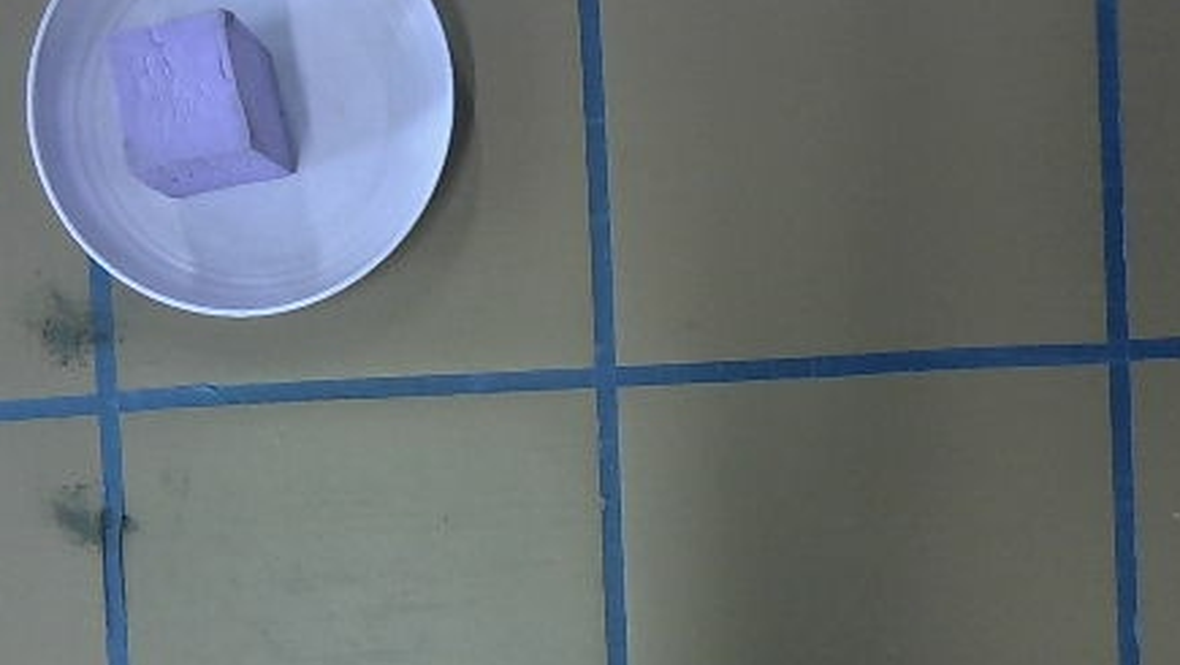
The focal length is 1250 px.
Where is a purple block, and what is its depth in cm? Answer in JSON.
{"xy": [196, 88], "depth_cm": 53.9}
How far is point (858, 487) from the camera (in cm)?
59.3
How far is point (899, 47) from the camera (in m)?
0.591
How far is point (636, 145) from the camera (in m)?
0.596
